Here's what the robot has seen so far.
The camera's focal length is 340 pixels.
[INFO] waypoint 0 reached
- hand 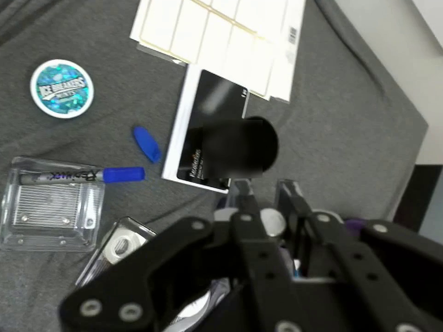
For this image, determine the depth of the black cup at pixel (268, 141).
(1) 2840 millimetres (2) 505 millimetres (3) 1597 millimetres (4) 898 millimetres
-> (2) 505 millimetres
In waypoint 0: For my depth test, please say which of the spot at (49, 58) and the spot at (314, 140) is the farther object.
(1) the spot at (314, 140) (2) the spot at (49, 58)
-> (1) the spot at (314, 140)
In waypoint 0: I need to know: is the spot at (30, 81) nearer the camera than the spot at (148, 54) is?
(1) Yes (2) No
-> (1) Yes
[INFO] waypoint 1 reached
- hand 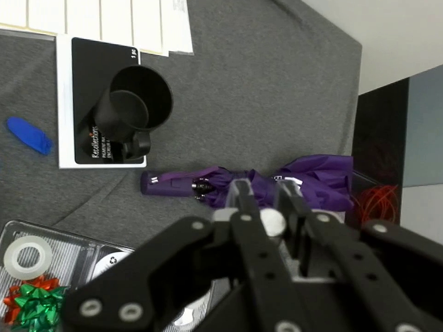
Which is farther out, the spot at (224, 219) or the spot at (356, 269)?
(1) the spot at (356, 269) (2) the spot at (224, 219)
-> (2) the spot at (224, 219)
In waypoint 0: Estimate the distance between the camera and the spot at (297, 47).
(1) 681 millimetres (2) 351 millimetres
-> (1) 681 millimetres
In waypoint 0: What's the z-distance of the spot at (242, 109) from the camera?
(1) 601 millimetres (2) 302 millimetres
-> (1) 601 millimetres
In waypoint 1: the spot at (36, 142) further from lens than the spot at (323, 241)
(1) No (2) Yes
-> (2) Yes
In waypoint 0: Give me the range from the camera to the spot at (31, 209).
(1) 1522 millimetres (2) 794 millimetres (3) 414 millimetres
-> (3) 414 millimetres
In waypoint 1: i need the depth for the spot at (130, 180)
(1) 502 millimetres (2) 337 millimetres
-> (1) 502 millimetres
